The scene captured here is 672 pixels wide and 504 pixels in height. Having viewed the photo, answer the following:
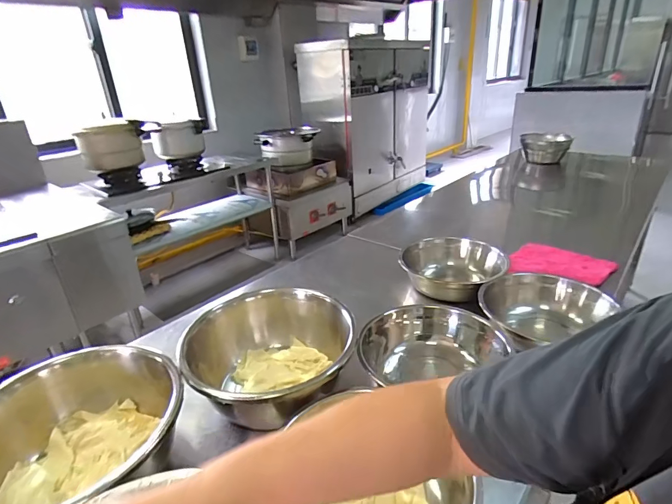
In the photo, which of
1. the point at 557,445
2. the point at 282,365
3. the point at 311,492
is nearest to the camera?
the point at 557,445

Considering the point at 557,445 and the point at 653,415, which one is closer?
the point at 653,415

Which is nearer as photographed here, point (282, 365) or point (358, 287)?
point (282, 365)

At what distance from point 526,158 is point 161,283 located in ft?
7.788

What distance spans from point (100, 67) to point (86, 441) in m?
2.304

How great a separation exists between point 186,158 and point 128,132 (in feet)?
1.299

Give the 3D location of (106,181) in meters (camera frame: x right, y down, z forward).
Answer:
(-1.180, -0.360, 2.033)

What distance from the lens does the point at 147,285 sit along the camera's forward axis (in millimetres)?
2616

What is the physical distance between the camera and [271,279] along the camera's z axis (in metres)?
1.110

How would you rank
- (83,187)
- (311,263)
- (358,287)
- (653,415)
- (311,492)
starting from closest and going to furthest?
(653,415)
(311,492)
(358,287)
(311,263)
(83,187)

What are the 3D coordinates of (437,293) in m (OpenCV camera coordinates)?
(0.246, 0.102, 0.964)

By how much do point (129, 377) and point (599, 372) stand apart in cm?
69.3

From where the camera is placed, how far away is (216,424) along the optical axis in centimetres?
67.6

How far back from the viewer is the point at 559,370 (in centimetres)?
25.3

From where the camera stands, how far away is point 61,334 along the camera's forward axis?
1.697 meters

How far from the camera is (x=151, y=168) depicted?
2.153 m

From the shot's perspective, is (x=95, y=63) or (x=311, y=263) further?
(x=95, y=63)

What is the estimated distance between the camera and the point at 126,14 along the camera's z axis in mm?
2110

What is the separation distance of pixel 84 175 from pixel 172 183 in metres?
0.497

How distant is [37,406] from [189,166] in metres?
1.874

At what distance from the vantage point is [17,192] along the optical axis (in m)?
2.173

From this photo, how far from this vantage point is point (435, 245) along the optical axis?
3.662 feet

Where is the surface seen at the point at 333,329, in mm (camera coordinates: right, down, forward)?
(-7, 169, 860)
